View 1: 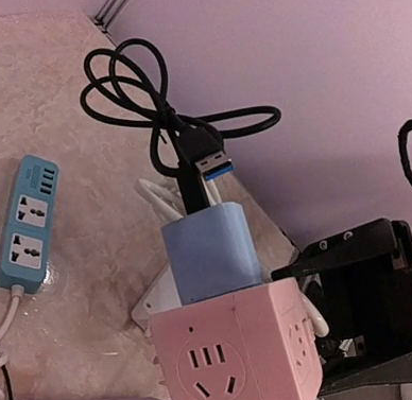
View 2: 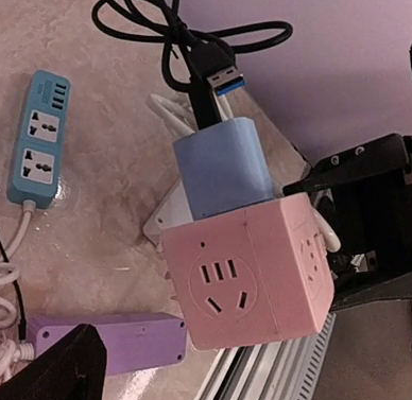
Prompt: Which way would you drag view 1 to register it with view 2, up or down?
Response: Up

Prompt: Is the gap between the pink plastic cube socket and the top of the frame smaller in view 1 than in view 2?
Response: No

